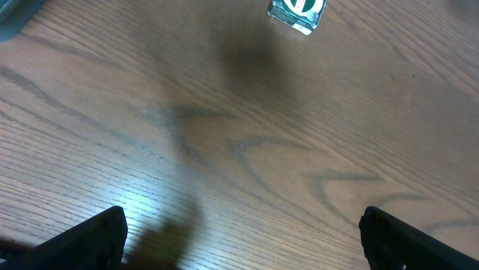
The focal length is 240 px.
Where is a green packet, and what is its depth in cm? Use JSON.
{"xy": [298, 12], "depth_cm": 29.0}
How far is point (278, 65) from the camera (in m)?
0.306
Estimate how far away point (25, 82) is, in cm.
23.7
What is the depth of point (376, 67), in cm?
34.6
